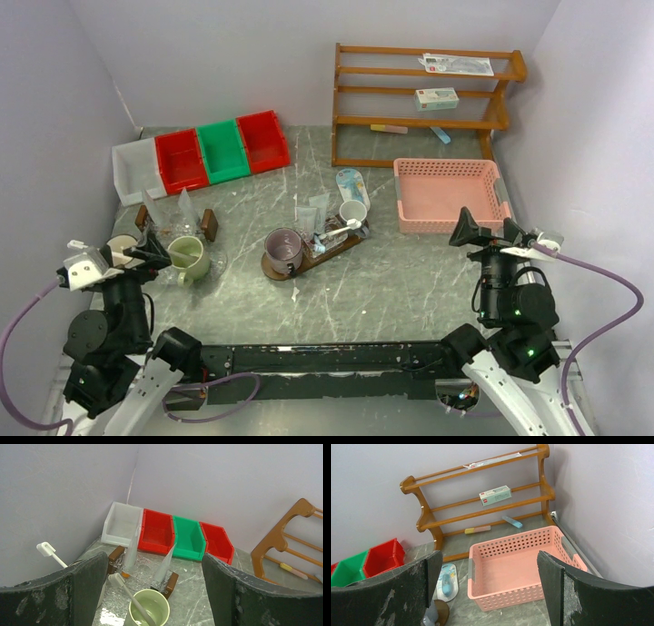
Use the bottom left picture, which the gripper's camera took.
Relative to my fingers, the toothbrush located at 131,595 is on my left.
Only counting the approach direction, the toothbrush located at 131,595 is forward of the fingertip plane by 3.7 cm.
